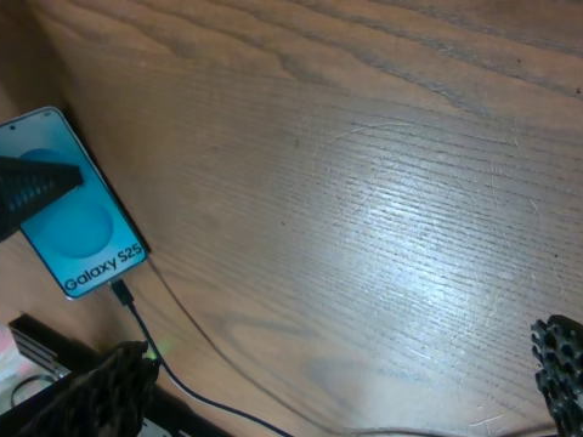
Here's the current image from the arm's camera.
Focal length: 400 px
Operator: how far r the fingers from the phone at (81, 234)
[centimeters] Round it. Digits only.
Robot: 30
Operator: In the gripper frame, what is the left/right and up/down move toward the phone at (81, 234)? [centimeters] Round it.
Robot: 20 to the left, 8 down
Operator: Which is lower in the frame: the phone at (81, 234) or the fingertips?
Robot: the fingertips
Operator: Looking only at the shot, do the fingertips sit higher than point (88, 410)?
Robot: yes
